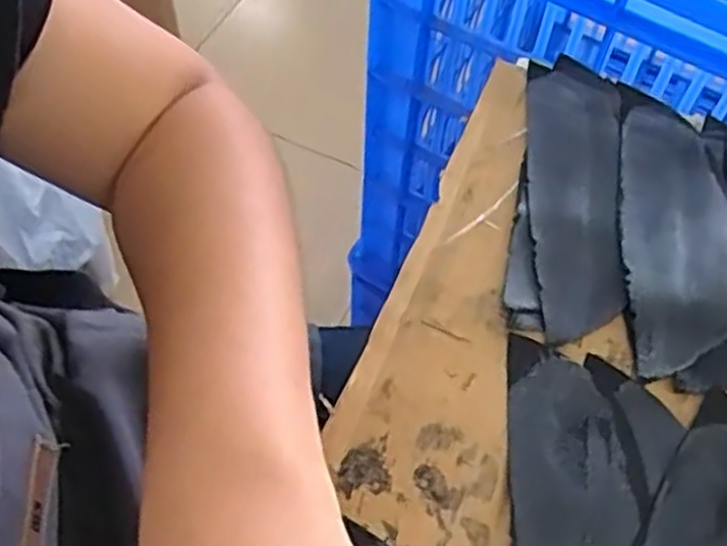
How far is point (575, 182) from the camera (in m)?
0.347
